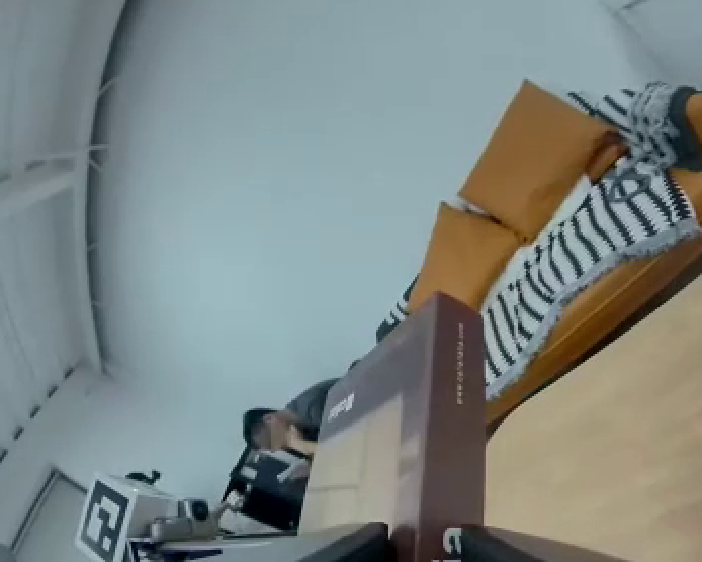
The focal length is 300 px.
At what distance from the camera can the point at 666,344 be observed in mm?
331

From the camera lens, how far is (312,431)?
4.920 feet

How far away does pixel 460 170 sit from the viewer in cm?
136.8

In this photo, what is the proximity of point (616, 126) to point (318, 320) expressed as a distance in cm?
176.8

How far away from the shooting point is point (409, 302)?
148.9 cm

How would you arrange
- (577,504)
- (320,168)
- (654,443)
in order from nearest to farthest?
(654,443), (577,504), (320,168)

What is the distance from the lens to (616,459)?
29.6cm

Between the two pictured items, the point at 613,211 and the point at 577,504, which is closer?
the point at 577,504

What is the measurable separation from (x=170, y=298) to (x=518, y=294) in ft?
7.352

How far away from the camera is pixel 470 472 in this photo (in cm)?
8.7

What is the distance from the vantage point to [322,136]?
1483 millimetres

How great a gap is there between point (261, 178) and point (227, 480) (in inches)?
90.91

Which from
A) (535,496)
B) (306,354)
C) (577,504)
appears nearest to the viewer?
(577,504)

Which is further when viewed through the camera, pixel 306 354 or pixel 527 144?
pixel 306 354

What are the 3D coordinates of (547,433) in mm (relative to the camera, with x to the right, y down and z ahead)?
(383, 287, 463)

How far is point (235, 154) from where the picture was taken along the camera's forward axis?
5.346 feet

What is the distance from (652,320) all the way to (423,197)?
1184 mm

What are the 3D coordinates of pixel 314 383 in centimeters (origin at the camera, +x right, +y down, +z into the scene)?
(-28.8, 73.5, 218.9)

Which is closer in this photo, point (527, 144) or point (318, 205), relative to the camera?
point (527, 144)

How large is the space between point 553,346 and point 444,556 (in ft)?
3.223

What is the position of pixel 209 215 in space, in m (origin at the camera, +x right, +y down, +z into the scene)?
(-0.814, -0.399, 1.816)

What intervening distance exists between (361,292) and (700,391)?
1.602m

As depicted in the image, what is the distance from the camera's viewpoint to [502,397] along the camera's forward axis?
0.984 metres
